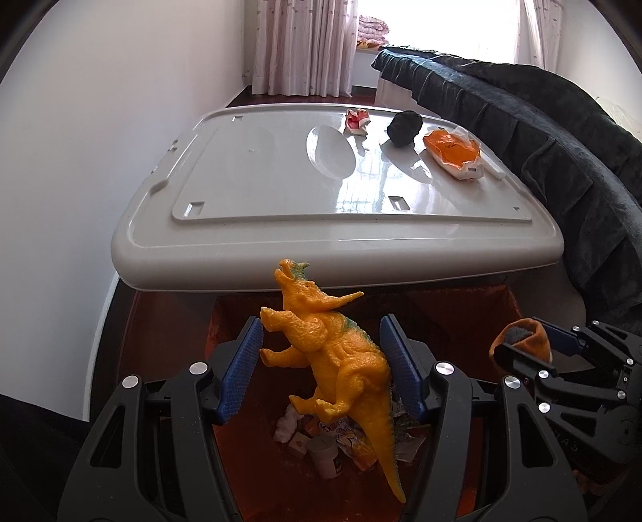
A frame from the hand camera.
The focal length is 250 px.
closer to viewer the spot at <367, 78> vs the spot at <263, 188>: The spot at <263, 188>
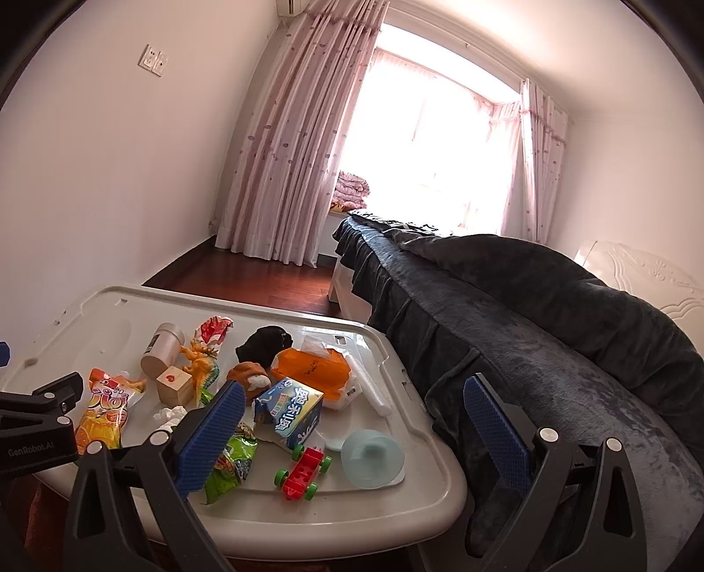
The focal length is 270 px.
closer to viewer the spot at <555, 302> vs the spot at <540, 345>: The spot at <540, 345>
